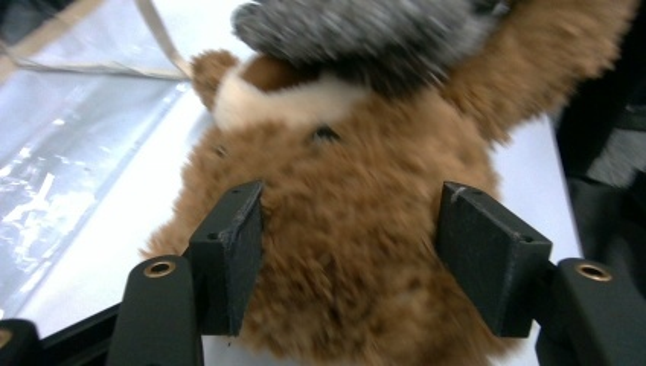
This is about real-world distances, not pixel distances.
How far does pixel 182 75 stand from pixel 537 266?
317 millimetres

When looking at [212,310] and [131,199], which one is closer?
[212,310]

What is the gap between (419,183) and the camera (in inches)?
3.41

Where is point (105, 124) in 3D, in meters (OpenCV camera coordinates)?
(-0.185, -0.050, 0.280)

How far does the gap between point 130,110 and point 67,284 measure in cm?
15.5

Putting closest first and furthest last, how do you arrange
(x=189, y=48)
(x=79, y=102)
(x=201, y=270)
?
(x=201, y=270), (x=79, y=102), (x=189, y=48)

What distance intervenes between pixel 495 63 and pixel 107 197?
9.97 inches

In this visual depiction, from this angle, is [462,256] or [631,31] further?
[631,31]

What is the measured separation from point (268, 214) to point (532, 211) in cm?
18.3

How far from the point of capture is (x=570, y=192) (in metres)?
0.34

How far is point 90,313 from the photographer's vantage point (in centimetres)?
18.6

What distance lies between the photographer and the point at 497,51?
5.36 inches

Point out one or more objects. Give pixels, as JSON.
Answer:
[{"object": "grey garment", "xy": [358, 29]}]

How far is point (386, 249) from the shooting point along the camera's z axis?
0.08 meters

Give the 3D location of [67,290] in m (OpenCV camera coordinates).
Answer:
(-0.152, 0.064, 0.195)

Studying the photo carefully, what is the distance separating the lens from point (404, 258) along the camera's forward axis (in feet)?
0.27

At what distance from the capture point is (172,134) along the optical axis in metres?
0.27

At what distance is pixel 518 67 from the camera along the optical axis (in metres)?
0.14
